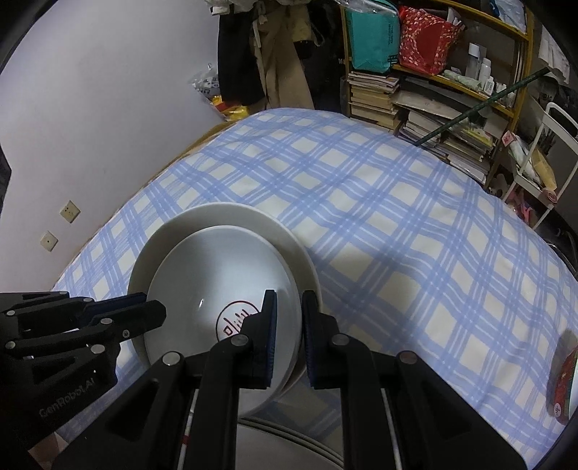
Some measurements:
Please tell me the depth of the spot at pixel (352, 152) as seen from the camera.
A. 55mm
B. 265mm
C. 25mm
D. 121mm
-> B.
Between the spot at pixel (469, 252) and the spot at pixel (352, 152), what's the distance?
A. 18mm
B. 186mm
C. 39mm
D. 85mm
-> B.
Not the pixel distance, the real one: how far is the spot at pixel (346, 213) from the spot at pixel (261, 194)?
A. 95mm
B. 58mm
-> A.
